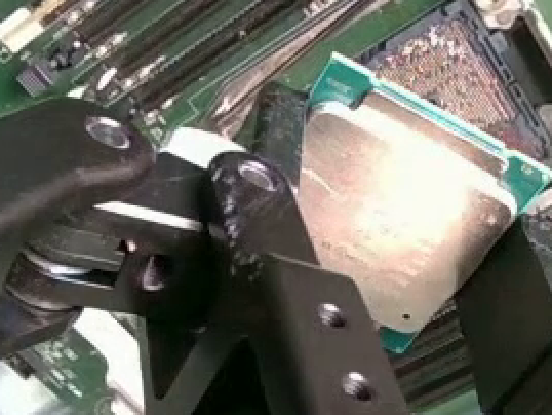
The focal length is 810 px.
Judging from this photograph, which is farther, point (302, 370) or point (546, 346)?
point (546, 346)

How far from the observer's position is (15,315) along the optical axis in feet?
0.358

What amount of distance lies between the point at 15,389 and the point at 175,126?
12.8 centimetres

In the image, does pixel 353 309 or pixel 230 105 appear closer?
pixel 353 309

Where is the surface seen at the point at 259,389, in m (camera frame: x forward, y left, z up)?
(0.088, 0.002, -0.020)

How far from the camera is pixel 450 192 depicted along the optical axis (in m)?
0.142

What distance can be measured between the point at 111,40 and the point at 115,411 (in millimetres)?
126

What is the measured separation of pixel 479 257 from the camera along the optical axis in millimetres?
148

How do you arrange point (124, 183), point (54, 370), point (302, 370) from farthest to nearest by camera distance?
point (54, 370)
point (124, 183)
point (302, 370)

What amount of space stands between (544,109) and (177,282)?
0.124 meters

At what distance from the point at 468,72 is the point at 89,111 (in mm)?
116

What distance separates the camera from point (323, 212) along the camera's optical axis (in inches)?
5.62

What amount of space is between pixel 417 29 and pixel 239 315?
0.393 feet

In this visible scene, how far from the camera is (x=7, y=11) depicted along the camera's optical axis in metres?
0.204

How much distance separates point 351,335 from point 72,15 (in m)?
0.138

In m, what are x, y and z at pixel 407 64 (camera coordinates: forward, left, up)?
(0.198, -0.032, 0.035)

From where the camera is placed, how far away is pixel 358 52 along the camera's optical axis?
7.85 inches

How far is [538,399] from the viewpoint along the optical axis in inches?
4.59

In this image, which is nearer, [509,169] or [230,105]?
[509,169]

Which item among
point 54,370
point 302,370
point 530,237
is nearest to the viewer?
point 302,370

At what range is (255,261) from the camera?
0.318 ft

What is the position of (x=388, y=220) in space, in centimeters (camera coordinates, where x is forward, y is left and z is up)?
(14.4, -2.0, -0.2)

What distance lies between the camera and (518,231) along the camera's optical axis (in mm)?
143
